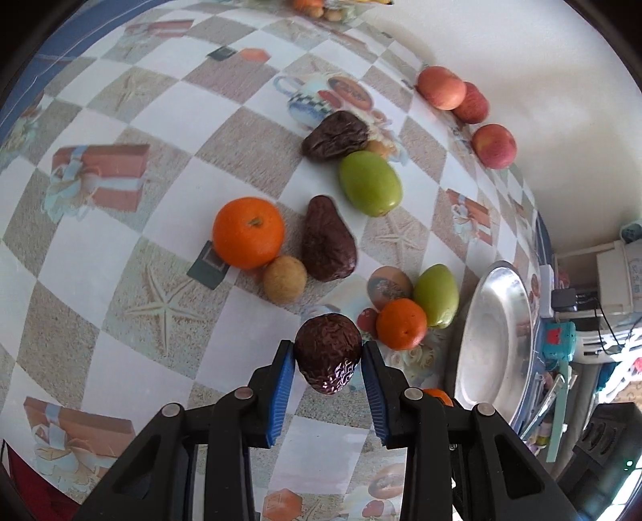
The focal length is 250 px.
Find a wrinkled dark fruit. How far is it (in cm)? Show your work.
Position in the image: (328, 248)
Edges: (302, 238), (354, 238)
Apparent size = 354 - 302 = 52 px
Physical size: about 3.0 cm
Distance from the camera = focal length * physical size / apparent size = 250 * 3.0 / 52 = 14.4 cm
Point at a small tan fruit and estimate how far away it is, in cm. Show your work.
Position in the image: (286, 275)
Edges: (284, 255), (284, 303)
Apparent size = 303 - 255 = 48 px
Physical size: about 2.6 cm
Distance from the camera = focal length * physical size / apparent size = 250 * 2.6 / 48 = 13.5 cm
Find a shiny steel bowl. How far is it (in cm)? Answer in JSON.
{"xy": [491, 348], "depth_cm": 26.1}
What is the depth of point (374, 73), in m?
0.215
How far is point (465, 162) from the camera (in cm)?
26.5
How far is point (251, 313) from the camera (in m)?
0.140
